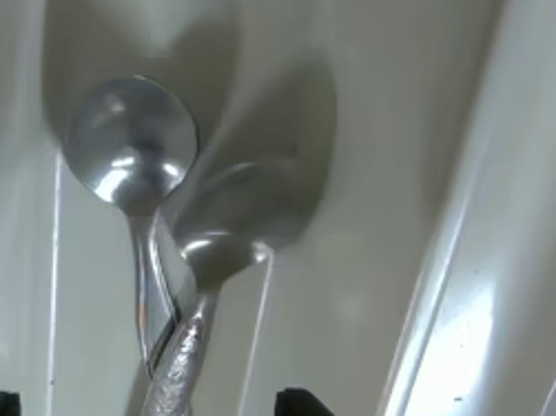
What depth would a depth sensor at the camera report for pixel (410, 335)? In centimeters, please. 20 cm
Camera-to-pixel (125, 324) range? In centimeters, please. 18 cm
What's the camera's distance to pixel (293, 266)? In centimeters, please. 18 cm
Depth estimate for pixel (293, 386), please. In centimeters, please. 20 cm
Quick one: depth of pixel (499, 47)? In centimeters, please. 16 cm
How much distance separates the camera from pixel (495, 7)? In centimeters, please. 16 cm
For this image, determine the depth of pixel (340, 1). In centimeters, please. 15 cm
